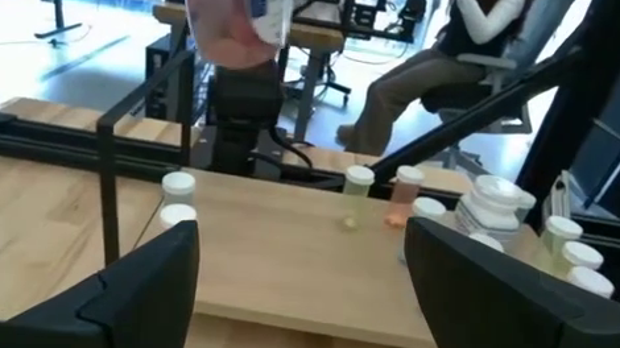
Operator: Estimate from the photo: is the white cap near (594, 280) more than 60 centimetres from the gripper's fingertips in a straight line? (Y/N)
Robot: N
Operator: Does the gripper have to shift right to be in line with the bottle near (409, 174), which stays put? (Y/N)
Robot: Y
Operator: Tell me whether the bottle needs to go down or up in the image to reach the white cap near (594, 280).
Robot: down
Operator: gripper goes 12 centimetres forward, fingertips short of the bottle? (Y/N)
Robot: Y
